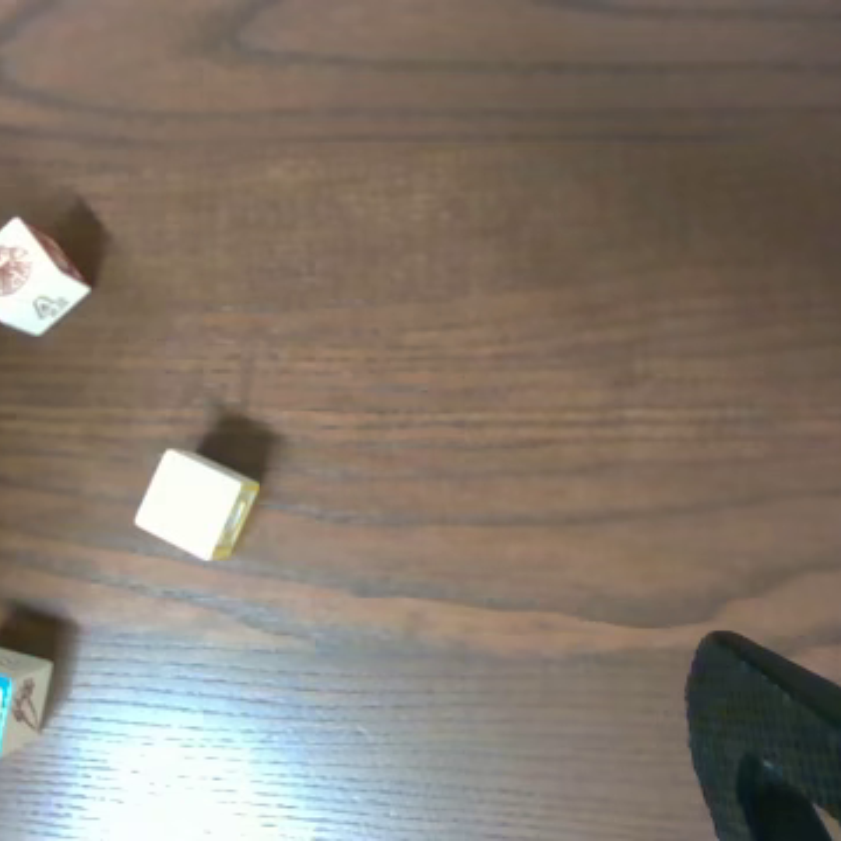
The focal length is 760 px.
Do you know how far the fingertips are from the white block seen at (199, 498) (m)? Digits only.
0.172
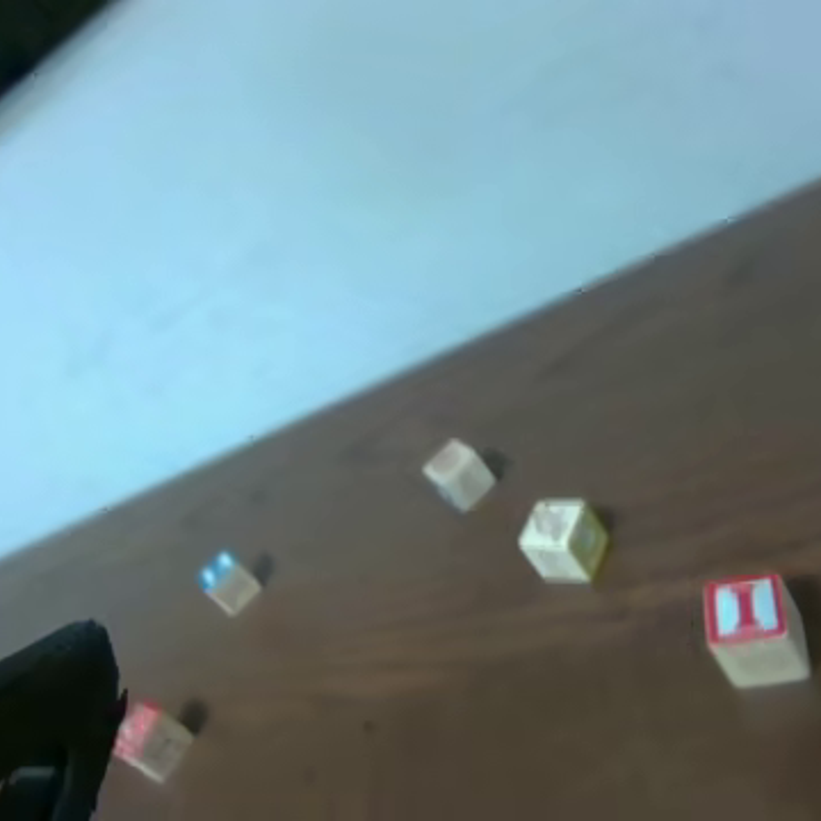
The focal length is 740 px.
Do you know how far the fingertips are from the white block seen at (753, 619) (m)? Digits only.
0.215
